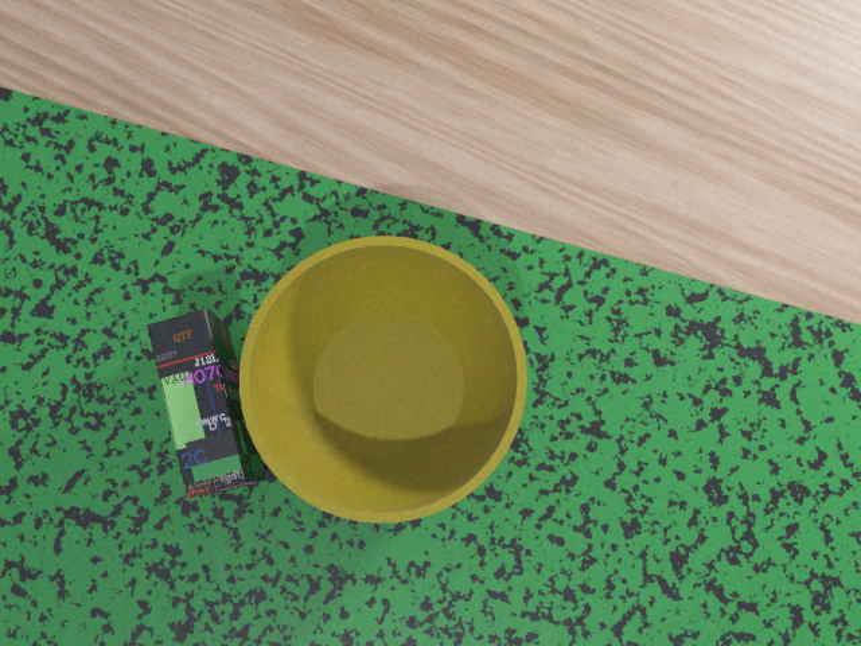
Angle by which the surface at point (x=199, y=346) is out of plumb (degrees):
90
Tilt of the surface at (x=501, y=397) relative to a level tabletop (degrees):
70
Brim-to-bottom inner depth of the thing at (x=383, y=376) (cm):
4
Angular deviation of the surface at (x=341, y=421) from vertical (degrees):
90
